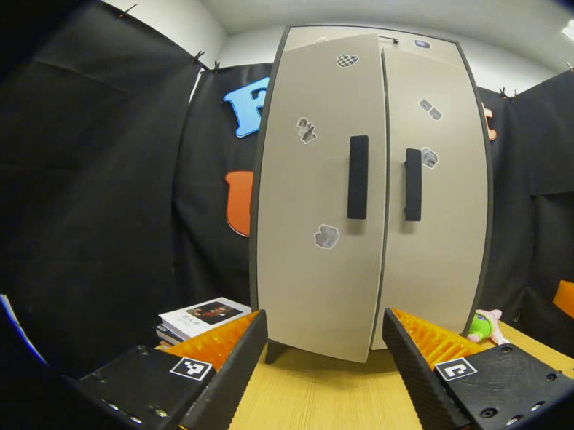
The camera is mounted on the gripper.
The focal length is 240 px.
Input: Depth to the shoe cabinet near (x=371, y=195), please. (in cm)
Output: 34.8cm
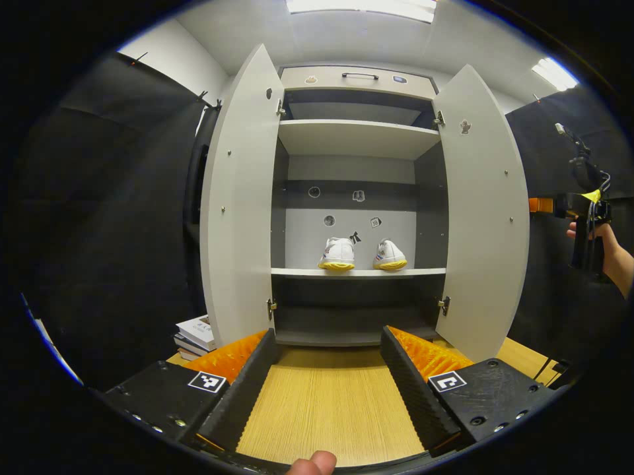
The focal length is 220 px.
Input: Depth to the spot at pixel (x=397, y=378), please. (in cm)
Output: 9.5cm
